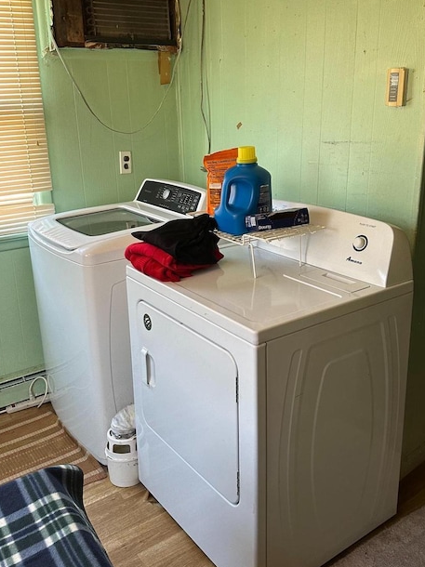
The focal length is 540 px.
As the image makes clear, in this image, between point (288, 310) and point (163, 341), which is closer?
point (288, 310)

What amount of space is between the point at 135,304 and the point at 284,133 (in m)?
0.95

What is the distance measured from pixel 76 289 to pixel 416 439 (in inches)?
58.6

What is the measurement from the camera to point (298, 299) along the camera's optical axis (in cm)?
158

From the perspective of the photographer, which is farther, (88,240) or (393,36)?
(88,240)

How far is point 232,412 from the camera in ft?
5.04

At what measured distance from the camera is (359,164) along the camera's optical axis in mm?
1943

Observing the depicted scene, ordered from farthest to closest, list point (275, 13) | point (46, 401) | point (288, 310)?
1. point (46, 401)
2. point (275, 13)
3. point (288, 310)

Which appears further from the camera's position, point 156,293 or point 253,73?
point 253,73

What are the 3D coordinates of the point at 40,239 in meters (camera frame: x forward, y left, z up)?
(2.34, 0.74, 0.19)

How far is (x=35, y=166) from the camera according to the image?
2549mm

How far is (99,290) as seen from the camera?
81.6 inches

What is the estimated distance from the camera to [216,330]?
1.53 meters

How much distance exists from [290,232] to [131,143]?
135cm

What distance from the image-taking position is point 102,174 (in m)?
2.75

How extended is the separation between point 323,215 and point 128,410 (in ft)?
3.68

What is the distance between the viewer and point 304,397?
1.55m

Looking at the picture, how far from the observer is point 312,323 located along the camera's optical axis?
1.50 metres

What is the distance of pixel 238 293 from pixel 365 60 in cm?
94

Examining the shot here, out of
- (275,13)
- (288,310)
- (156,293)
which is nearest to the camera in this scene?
(288,310)

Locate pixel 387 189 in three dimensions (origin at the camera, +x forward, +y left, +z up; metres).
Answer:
(1.87, -0.61, 0.33)

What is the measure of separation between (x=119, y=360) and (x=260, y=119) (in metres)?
1.18

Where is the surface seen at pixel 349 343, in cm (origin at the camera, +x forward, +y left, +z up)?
(161, -41, -18)
